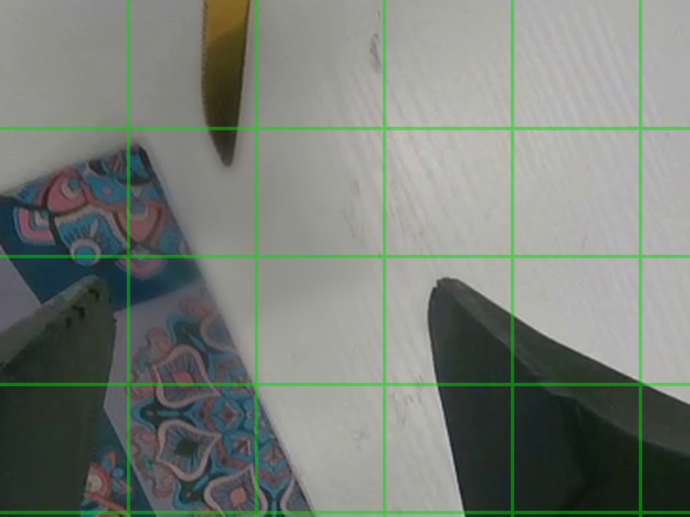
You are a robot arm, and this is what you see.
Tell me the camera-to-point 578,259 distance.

27.5 centimetres

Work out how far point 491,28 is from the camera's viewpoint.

25.1 centimetres

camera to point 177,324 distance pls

26.3 centimetres

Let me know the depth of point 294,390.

27.5 centimetres

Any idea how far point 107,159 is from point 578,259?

17.2 centimetres

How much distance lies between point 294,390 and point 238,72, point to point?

11.7 centimetres

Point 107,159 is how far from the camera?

24.0 centimetres

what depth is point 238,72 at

24.2 centimetres

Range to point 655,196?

27.3 centimetres

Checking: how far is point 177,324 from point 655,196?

17.9 centimetres

